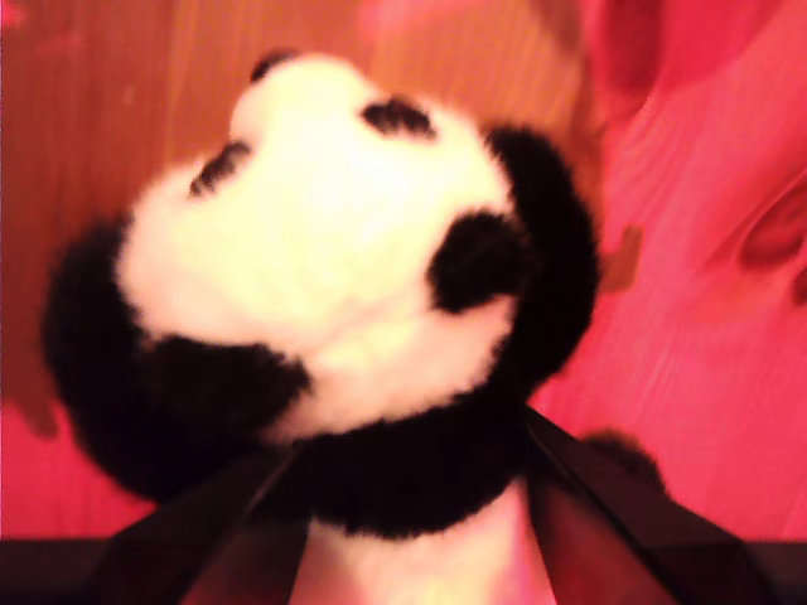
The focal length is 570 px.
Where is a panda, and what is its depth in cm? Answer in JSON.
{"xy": [342, 252], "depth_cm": 9.3}
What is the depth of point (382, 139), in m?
0.10
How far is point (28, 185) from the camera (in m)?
0.12
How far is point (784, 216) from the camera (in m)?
0.19
